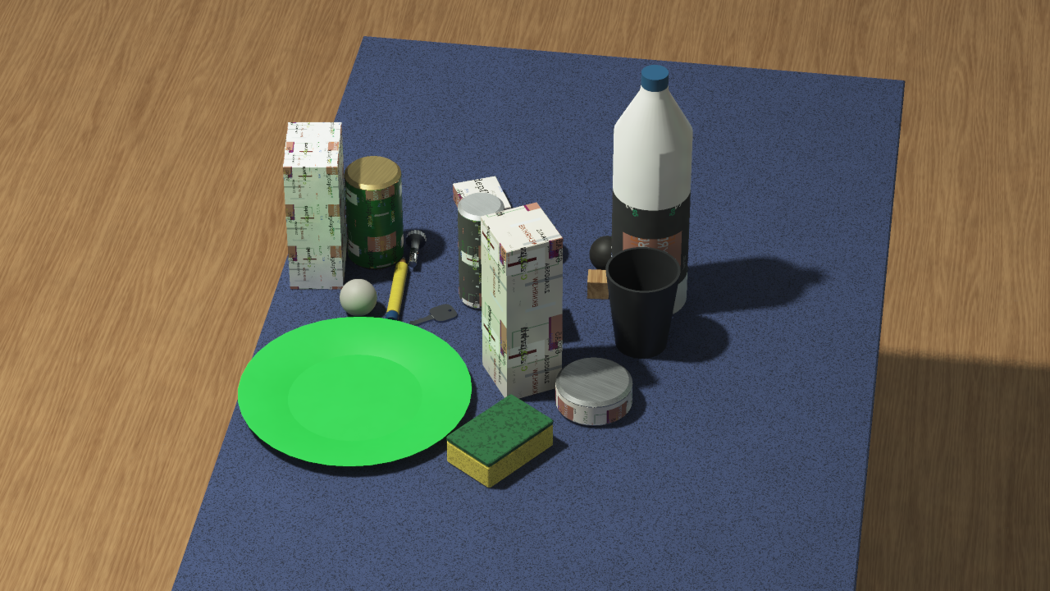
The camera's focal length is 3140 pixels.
### Checking: how far is the surface at [66, 405] from my camera right now, in meters?
4.49 metres

### Can you tell how far the ball located at [358, 297] is from the camera, in meters?
3.58 metres

### Which is closer: the marker located at [397, 290], the surface at [122, 83]?
the marker located at [397, 290]

### How far does the camera sit from the box located at [315, 205], in meters?
3.57 metres

### how far away is the key located at [438, 315] from the ball located at [358, 297]
Measure in meters.
0.10 metres

### From the camera, how far is the key located at [438, 315], in meters?
3.61 metres

### Give the 3D distance separating the marker located at [397, 290] and the box located at [315, 205]. Measure in meters.
0.14 metres

